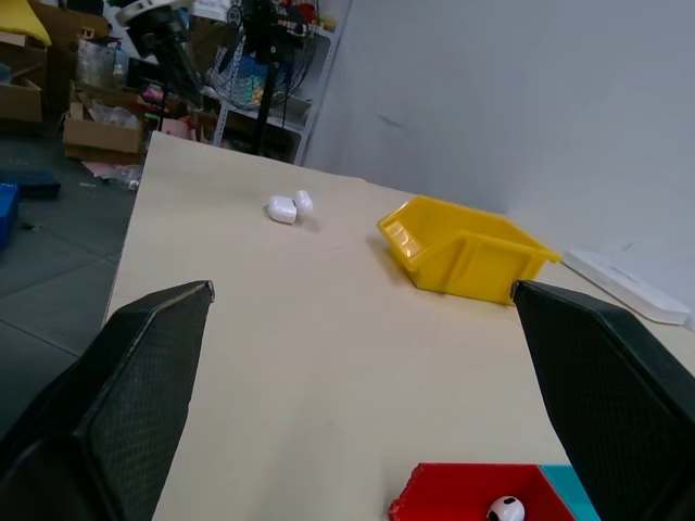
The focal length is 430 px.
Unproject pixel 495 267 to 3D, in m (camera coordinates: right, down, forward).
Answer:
(0.165, 0.008, 0.461)

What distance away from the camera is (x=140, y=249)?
360 mm

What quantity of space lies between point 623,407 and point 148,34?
0.491m

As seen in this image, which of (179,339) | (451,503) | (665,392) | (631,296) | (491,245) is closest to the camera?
(665,392)

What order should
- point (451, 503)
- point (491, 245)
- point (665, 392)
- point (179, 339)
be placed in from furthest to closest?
point (491, 245)
point (451, 503)
point (179, 339)
point (665, 392)

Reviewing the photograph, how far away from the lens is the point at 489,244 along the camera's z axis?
441mm

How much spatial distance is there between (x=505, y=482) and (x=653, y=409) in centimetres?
17.0

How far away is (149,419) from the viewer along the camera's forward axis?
0.219 ft

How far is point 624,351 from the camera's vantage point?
0.213 feet

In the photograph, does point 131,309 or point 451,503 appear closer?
point 131,309

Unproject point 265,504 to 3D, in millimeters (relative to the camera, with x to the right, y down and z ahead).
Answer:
(-34, 109, 190)

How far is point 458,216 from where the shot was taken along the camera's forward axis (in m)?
0.546

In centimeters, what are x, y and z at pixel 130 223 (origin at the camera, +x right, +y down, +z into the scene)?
(-19.7, -3.5, 39.6)

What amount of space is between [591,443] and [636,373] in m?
0.017

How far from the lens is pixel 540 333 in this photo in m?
0.090

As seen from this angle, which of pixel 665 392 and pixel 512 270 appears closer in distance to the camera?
pixel 665 392

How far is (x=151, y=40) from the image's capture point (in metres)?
0.422

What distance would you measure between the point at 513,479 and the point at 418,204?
36.5 cm

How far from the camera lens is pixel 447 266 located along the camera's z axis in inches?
17.74

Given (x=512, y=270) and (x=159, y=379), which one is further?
(x=512, y=270)

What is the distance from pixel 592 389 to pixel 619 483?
0.014 metres

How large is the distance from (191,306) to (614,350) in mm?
77

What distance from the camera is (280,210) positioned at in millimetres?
507
